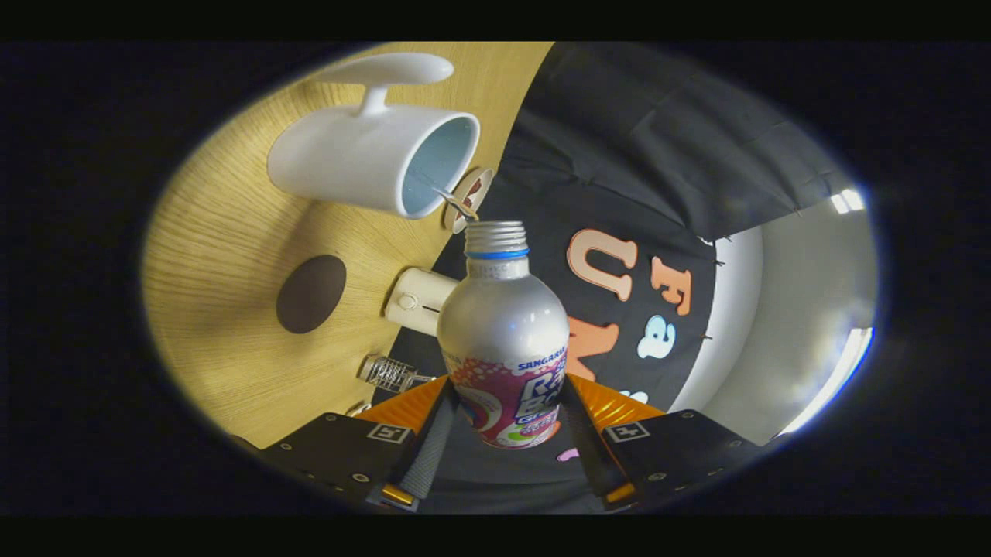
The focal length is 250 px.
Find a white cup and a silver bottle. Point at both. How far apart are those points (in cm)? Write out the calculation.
White cup: pixel (362, 155), depth ≈ 7.5 cm
Silver bottle: pixel (504, 318), depth ≈ 9.9 cm
Gap in the image plane ≈ 9.2 cm
Depth gap = 9.9 − 7.5 = 2.4 cm
Total distance = √(gap in the image plane² + depth gap²) = √(9.2² + 2.4²) = 9.5 cm
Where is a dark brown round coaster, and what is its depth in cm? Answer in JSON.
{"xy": [311, 291], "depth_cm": 16.9}
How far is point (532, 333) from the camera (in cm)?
10.0
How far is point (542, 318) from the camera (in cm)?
10.3
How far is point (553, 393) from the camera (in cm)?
12.1
